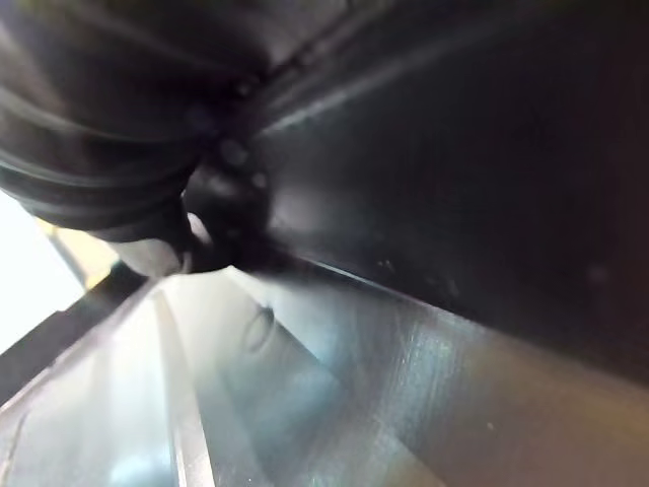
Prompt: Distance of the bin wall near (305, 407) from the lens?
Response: 6 centimetres

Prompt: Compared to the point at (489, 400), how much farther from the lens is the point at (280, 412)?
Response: 2 centimetres

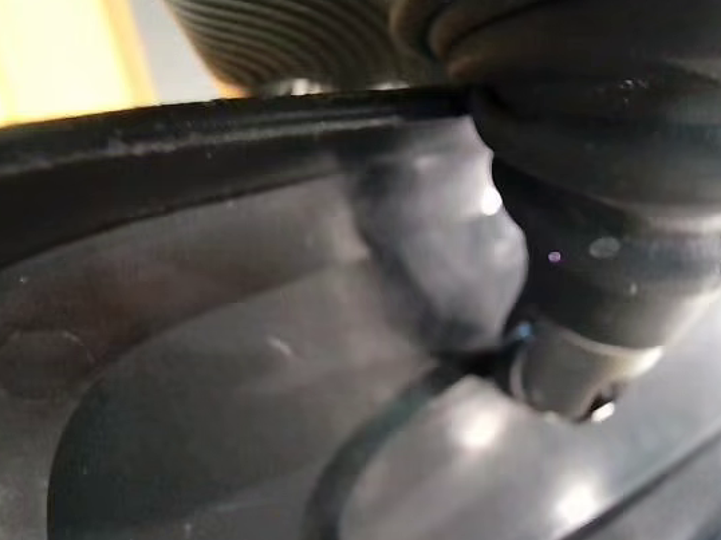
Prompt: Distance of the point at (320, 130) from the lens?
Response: 6 centimetres

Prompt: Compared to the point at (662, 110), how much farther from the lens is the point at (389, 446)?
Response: 4 centimetres

